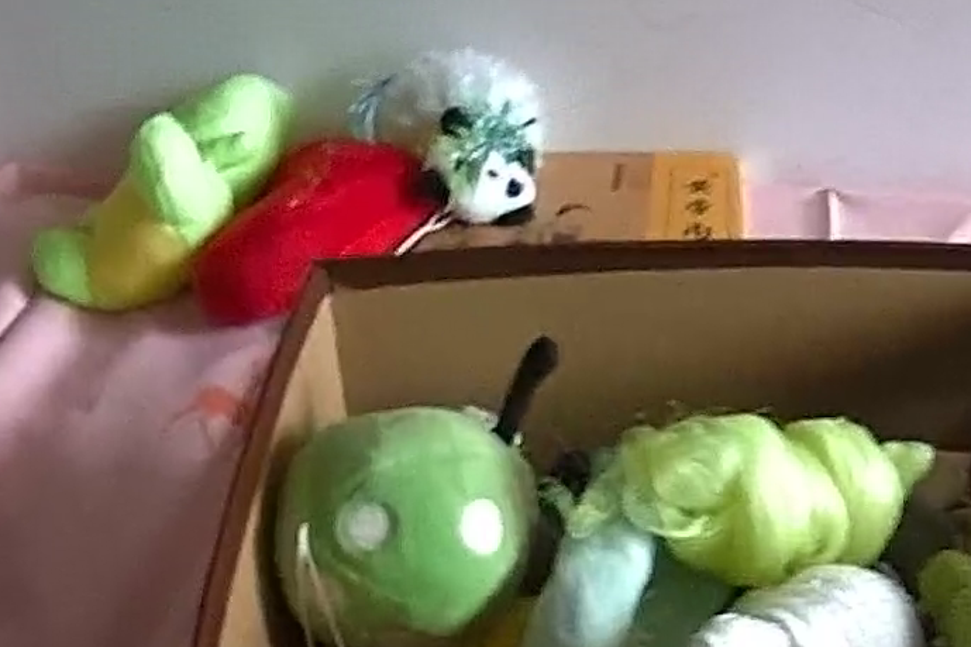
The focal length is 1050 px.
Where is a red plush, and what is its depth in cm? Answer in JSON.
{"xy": [303, 227], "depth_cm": 55.2}
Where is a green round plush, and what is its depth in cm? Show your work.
Pixel: (409, 537)
Edge pixels: (274, 534), (533, 534)
Size in the image = 533 - 274 = 259 px
Actual size: about 7.5 cm
Depth = focal length * actual size / size in the image = 1050 * 7.5 / 259 = 30.4 cm
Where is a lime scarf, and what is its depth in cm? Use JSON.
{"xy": [761, 488], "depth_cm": 29.3}
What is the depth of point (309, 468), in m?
0.30
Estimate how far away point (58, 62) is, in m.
0.69
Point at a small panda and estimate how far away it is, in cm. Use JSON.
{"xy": [479, 136], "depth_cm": 58.6}
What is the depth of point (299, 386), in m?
0.35
